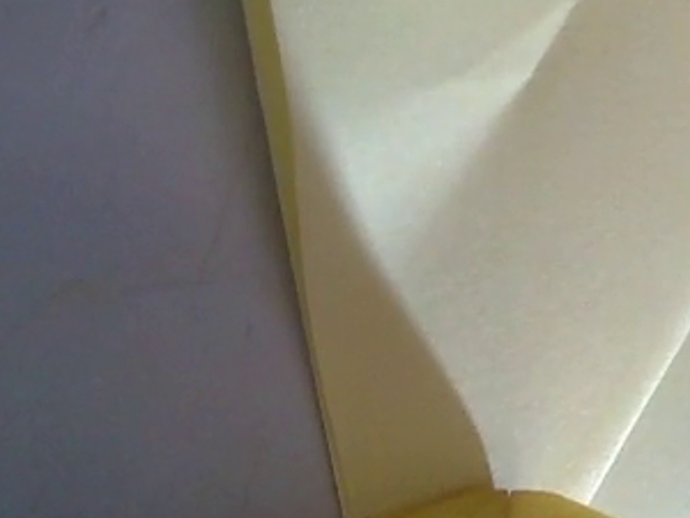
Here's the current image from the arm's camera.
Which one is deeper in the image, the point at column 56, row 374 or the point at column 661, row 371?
The point at column 661, row 371
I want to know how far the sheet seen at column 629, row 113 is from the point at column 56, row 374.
6 cm
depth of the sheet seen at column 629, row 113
9 cm
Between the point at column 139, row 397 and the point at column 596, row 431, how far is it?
5 cm
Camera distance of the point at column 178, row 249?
7 cm
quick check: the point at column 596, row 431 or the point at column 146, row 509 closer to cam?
The point at column 146, row 509
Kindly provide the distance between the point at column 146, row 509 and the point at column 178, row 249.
2 cm
